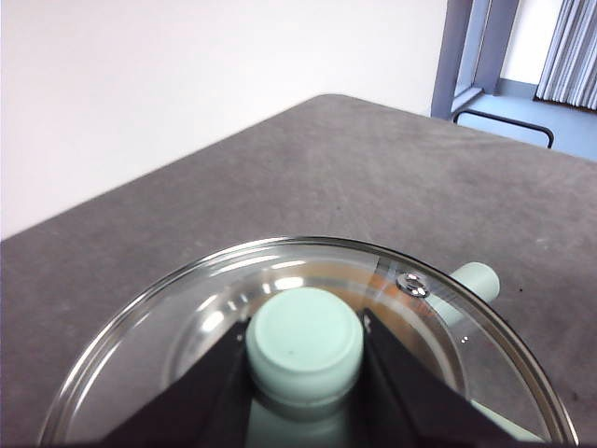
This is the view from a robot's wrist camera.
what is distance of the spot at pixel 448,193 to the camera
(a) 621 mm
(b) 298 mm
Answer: a
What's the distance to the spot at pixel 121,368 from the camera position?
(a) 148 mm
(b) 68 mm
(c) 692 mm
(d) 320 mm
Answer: a
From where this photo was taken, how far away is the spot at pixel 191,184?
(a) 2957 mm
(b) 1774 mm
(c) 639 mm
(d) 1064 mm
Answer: c
